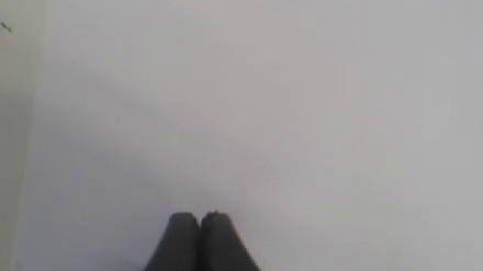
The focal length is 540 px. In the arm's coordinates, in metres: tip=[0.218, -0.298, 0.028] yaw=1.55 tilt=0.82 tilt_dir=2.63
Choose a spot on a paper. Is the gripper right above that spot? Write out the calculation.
Paper: at (303, 156)
Where the gripper would land: (180, 257)
Offset right in the picture ≈ 0.038 m
Offset up in the picture ≈ 0.029 m
Picture right, in the arm's axes = (cos(yaw), sin(yaw)) = (cos(1.55), sin(1.55)) = (0.021, 1.000)
Picture up, in the arm's axes = (-sin(yaw), cos(yaw)) = (-1.000, 0.021)
Move = offset right × picture right + offset up × picture up = 0.038 × (0.021, 1.000) + 0.029 × (-1.000, 0.021) = (-0.028, 0.039) m
Goal = tip + move = (0.218, -0.298) + (-0.028, 0.039) = (0.190, -0.259) m
Distance to move = √((-0.028)² + 0.039²) = 0.048 m
Lined up (within 0.02 m)? 0.048 ≥ 0.02, so no
